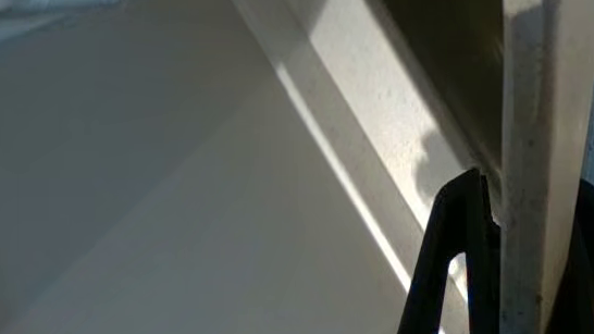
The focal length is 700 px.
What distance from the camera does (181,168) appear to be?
28.81 inches

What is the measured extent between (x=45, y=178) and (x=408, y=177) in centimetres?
33.1

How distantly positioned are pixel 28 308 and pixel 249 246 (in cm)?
19.7

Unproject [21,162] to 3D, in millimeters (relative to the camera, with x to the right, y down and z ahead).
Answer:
(-239, -2, 691)

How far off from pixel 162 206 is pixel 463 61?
32.3cm

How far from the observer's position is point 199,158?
0.737m

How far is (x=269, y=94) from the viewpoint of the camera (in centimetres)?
76.0

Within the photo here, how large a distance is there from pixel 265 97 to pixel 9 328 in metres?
0.317

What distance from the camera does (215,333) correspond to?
70.2 cm

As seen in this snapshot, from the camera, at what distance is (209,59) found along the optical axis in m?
0.763

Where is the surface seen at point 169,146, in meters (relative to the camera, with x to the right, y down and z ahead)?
(-0.121, -0.020, 0.736)

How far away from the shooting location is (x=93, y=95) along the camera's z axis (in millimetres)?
730

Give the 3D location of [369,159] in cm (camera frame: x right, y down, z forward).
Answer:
(7.8, -0.9, 74.2)

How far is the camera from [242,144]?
74.4 cm

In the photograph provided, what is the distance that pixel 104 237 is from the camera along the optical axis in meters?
0.693

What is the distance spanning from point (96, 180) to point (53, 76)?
107 mm

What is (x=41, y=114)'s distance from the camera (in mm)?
708
